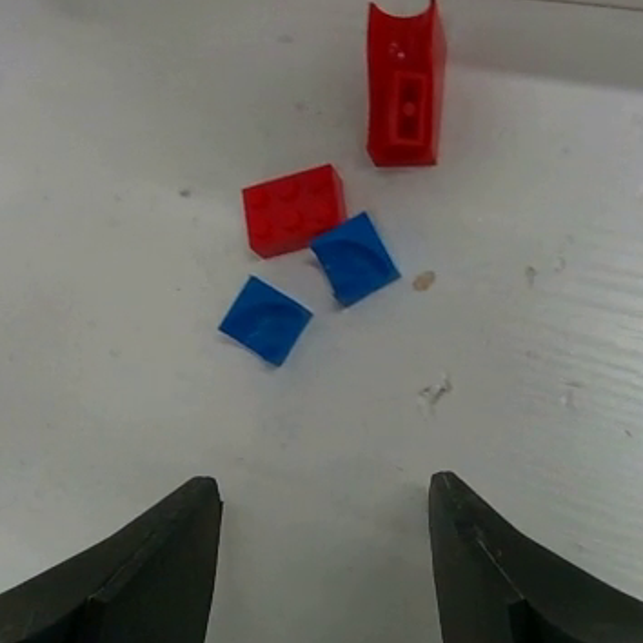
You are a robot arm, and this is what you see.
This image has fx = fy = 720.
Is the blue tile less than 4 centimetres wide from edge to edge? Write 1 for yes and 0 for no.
1
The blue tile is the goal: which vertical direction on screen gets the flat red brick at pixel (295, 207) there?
down
